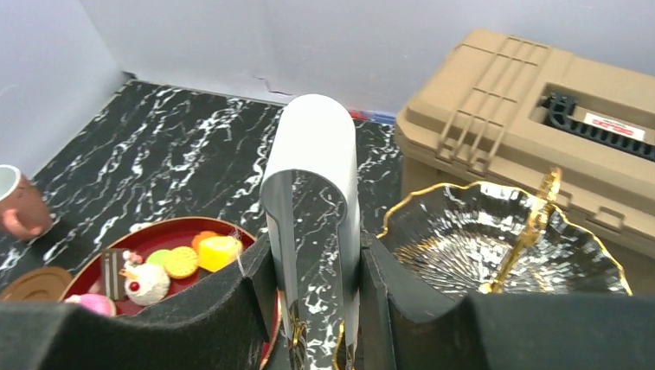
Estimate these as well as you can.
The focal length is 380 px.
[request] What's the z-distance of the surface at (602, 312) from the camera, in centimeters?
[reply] 3.2 cm
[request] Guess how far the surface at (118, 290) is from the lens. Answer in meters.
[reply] 0.518 m
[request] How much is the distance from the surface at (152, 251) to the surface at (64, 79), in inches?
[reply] 18.2 in
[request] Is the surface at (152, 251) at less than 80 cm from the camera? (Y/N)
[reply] Y
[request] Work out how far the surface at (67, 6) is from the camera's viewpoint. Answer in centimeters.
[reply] 75.0 cm
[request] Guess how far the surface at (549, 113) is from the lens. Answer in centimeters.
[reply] 40.4 cm
